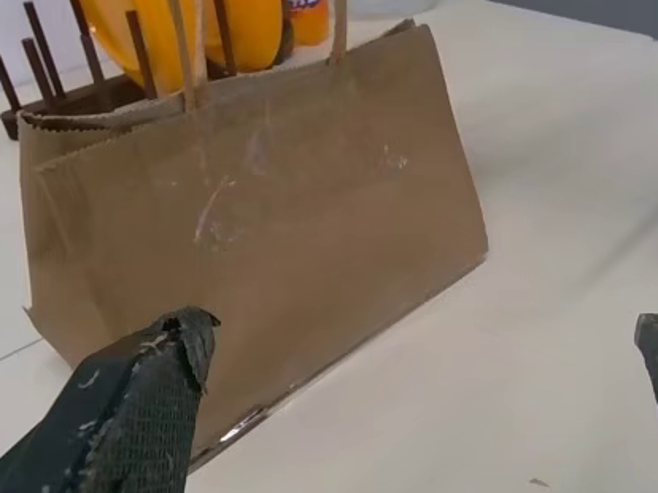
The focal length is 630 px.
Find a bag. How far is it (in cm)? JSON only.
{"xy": [298, 204], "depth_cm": 26.4}
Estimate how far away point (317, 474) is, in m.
0.242
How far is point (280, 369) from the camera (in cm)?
27.0
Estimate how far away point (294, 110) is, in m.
0.258
